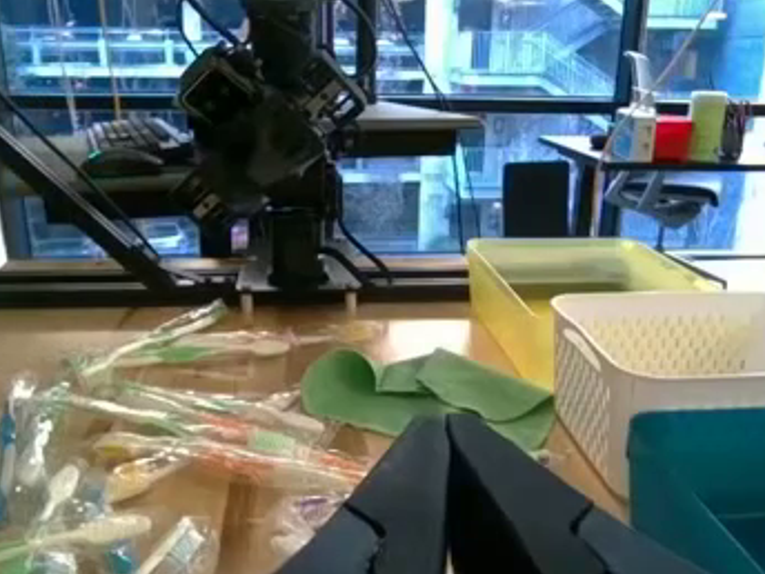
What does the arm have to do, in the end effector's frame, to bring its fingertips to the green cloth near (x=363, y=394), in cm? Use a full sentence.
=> The gripper should go 2.8 cm to the left, 18.9 cm down and 39.0 cm forward.
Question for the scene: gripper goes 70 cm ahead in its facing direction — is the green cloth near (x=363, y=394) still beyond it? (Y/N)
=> N
